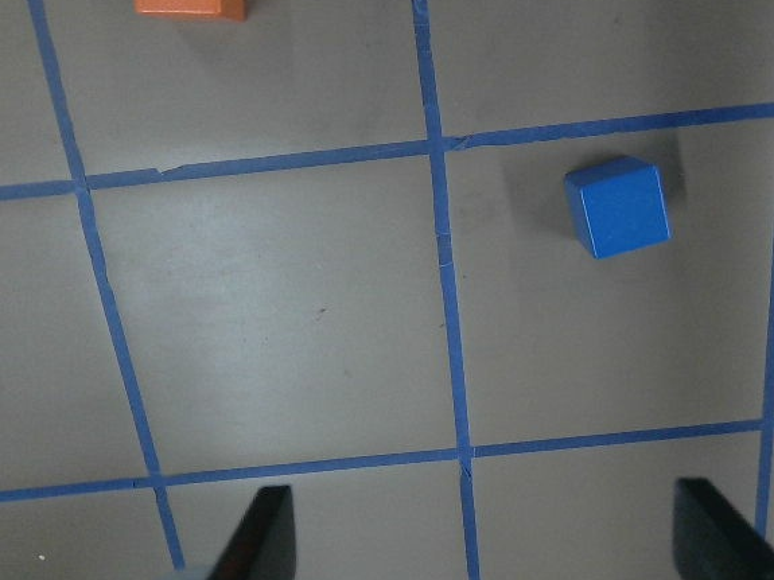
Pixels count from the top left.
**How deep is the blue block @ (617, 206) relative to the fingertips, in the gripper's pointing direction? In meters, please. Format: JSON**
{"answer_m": 0.233}

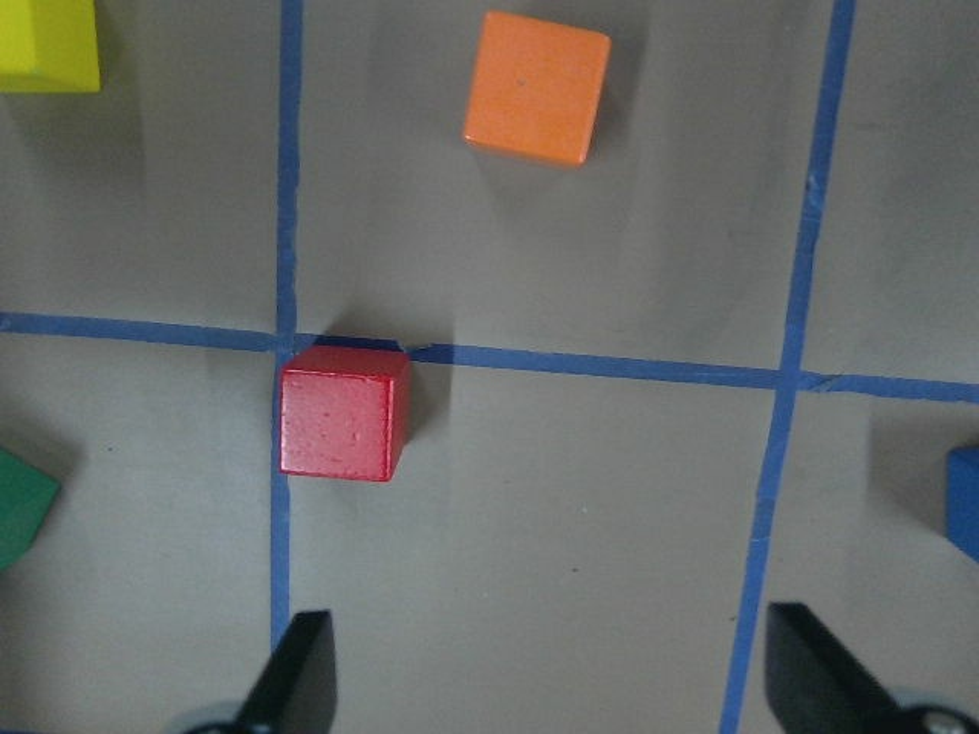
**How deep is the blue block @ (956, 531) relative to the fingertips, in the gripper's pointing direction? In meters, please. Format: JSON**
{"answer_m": 0.186}

